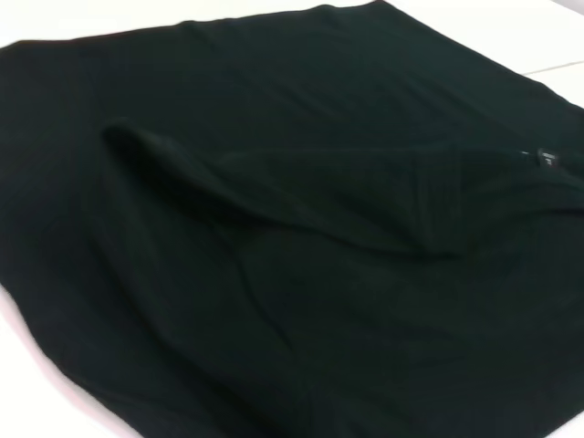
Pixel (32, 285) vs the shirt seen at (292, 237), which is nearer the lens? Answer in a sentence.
From the camera's viewpoint, the closer of pixel (32, 285) and the shirt seen at (292, 237) is pixel (32, 285).
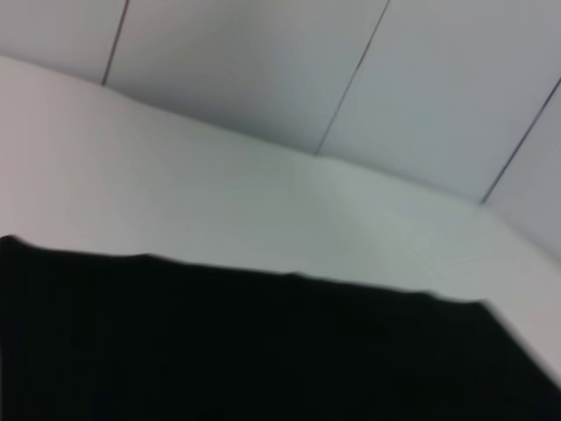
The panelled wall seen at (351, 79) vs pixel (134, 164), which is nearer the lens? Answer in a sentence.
From the camera's viewpoint, the closer of the panelled wall seen at (351, 79) and pixel (134, 164) is pixel (134, 164).
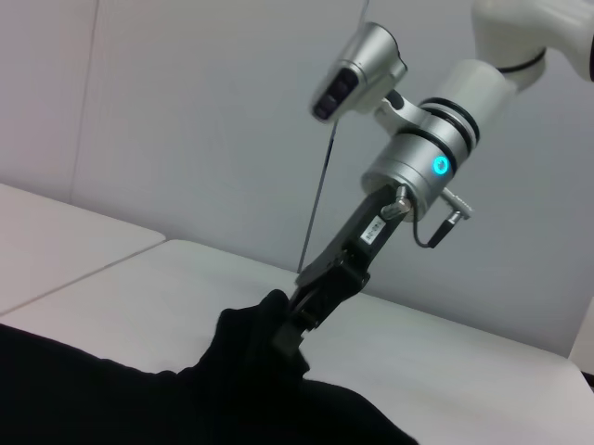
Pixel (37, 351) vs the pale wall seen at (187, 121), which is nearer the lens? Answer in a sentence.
From the camera's viewpoint, the closer of pixel (37, 351) and the pale wall seen at (187, 121) is pixel (37, 351).
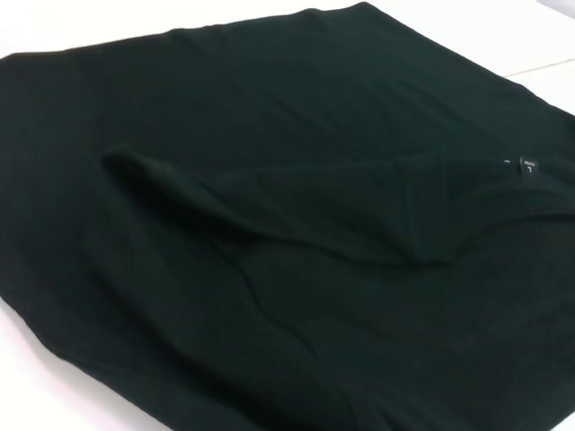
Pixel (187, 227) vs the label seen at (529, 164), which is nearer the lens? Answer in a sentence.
From the camera's viewpoint, the closer of pixel (187, 227) and the label seen at (529, 164) is pixel (187, 227).
